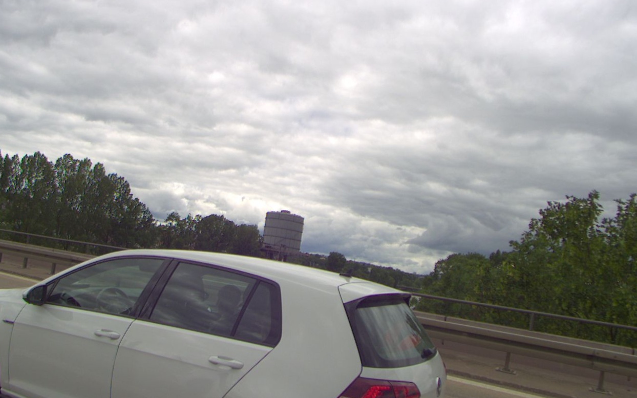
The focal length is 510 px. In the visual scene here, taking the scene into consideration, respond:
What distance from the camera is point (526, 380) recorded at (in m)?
8.22

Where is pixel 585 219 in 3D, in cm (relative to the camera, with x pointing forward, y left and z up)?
(1128, -552, -47)

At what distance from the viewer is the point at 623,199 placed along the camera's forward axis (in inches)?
469

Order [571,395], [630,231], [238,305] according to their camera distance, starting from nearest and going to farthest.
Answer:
[238,305] < [571,395] < [630,231]

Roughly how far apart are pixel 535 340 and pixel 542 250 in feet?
31.2

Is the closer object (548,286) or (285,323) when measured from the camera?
(285,323)

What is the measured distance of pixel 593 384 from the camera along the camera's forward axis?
8638mm

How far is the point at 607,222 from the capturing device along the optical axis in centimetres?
1175

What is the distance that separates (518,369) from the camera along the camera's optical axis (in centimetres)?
920

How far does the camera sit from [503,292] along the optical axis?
11.3m

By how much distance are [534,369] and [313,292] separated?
26.5ft

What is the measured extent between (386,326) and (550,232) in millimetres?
10482

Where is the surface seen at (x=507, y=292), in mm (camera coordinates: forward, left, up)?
(11311, -4024, -1983)

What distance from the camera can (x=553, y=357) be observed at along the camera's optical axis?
8207 millimetres

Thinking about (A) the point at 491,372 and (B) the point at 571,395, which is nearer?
(B) the point at 571,395

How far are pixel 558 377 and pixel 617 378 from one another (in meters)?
0.93

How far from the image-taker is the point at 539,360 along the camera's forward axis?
935cm

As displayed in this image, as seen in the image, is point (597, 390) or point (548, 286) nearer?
point (597, 390)

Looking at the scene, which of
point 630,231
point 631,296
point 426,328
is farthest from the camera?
point 630,231

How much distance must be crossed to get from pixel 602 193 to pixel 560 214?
1.33m

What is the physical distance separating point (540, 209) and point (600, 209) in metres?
1.12

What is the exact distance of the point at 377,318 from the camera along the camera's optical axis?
253cm

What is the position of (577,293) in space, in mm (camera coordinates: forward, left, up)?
(10685, -5137, -1861)
